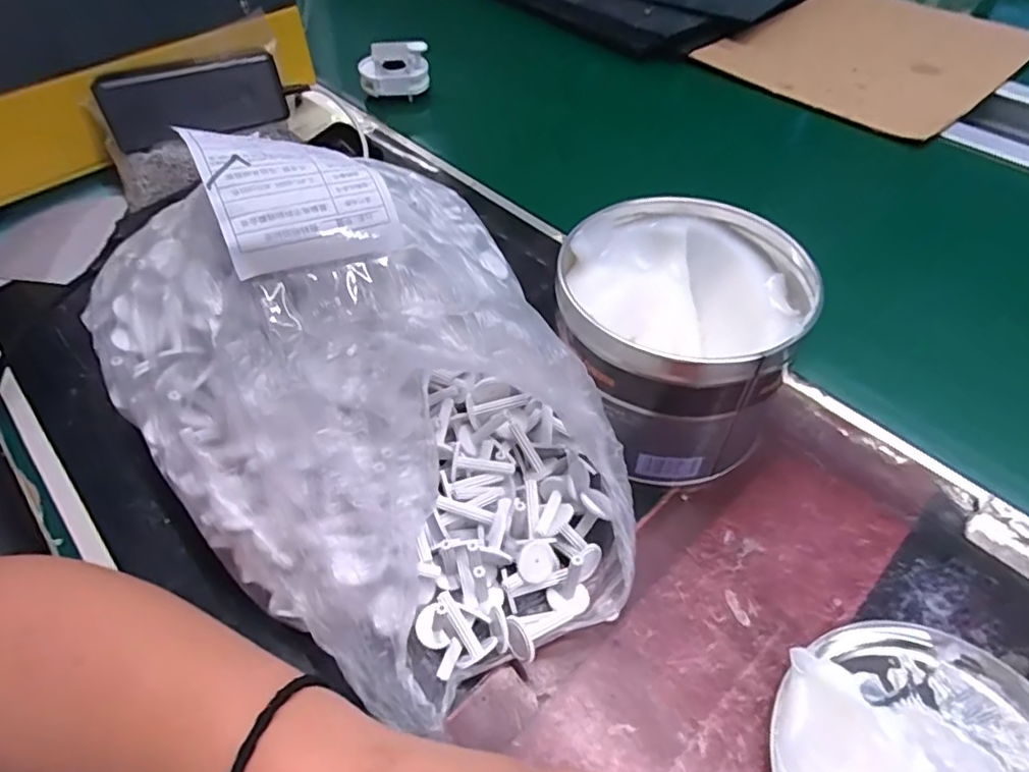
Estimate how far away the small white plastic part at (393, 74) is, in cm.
63.2
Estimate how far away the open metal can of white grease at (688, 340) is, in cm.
34.0
